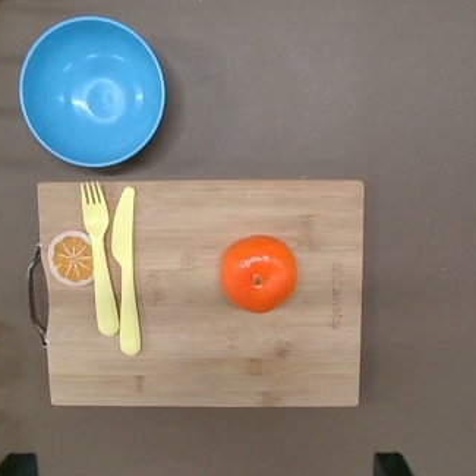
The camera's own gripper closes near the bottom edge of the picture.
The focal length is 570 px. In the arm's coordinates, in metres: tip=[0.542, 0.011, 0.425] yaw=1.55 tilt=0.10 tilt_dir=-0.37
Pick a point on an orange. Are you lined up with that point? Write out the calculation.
Orange: at (259, 265)
Where the gripper would land: (245, 246)
Offset right in the image ≈ 0.013 m
Offset up in the image ≈ -0.016 m
Image right, in the arm's axes = (cos(yaw), sin(yaw)) = (cos(1.55), sin(1.55)) = (0.021, 1.000)
Image up, in the arm's axes = (-sin(yaw), cos(yaw)) = (-1.000, 0.021)
Move = offset right × image right + offset up × image up = 0.013 × (0.021, 1.000) + (-0.016) × (-1.000, 0.021) = (0.016, 0.013) m
Target = tip + move = (0.542, 0.011) + (0.016, 0.013) = (0.558, 0.024) m
Length of the move = √(0.016² + 0.013²) = 0.021 m
Lined up (within 0.02 m)? 0.021 ≥ 0.02, so no
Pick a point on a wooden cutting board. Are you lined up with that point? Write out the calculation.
Wooden cutting board: at (211, 353)
Where the gripper would land: (245, 246)
Offset right in the image ≈ -0.040 m
Offset up in the image ≈ -0.120 m
Image right, in the arm's axes = (cos(yaw), sin(yaw)) = (cos(1.55), sin(1.55)) = (0.021, 1.000)
Image up, in the arm's axes = (-sin(yaw), cos(yaw)) = (-1.000, 0.021)
Move = offset right × image right + offset up × image up = -0.040 × (0.021, 1.000) + (-0.120) × (-1.000, 0.021) = (0.119, -0.043) m
Target = tip + move = (0.542, 0.011) + (0.119, -0.043) = (0.661, -0.032) m
Length of the move = √(0.119² + (-0.043)²) = 0.127 m
Lined up (within 0.02 m)? 0.127 ≥ 0.02, so no
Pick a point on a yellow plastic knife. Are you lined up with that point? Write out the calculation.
Yellow plastic knife: at (123, 226)
Where the gripper would land: (245, 246)
Offset right in the image ≈ -0.124 m
Offset up in the image ≈ 0.015 m
Image right, in the arm's axes = (cos(yaw), sin(yaw)) = (cos(1.55), sin(1.55)) = (0.021, 1.000)
Image up, in the arm's axes = (-sin(yaw), cos(yaw)) = (-1.000, 0.021)
Move = offset right × image right + offset up × image up = -0.124 × (0.021, 1.000) + 0.015 × (-1.000, 0.021) = (-0.018, -0.124) m
Target = tip + move = (0.542, 0.011) + (-0.018, -0.124) = (0.524, -0.113) m
Length of the move = √((-0.018)² + (-0.124)²) = 0.125 m
Lined up (within 0.02 m)? 0.125 ≥ 0.02, so no
